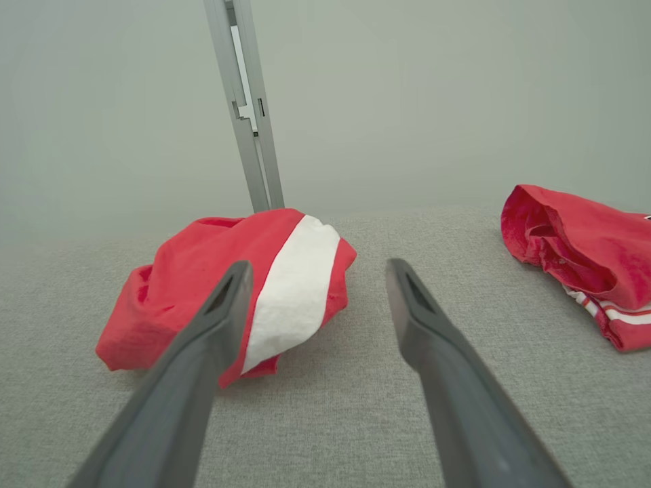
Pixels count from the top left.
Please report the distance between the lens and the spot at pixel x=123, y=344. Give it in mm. Maybe 204 mm.
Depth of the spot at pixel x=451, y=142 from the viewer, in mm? Close to 707 mm.
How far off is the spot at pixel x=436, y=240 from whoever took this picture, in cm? It's about 37.7 cm away.
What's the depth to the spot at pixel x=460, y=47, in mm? Looks like 621 mm.
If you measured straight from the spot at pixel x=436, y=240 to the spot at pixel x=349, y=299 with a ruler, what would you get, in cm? That's roughly 13.9 cm.
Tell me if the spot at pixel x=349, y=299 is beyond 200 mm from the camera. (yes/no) Yes
